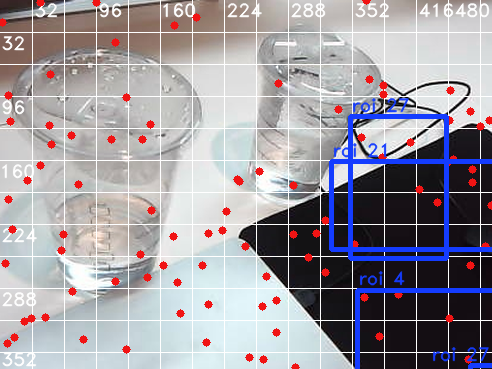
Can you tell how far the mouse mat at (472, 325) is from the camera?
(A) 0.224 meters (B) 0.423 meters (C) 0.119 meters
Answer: (B)
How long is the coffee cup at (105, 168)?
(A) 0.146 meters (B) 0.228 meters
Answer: (A)
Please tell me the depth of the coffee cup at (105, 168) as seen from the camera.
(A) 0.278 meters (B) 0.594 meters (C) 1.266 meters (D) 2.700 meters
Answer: (A)
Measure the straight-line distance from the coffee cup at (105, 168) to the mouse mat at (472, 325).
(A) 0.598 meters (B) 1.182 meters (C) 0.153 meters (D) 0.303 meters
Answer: (D)
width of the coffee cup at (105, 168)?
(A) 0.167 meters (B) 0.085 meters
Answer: (B)
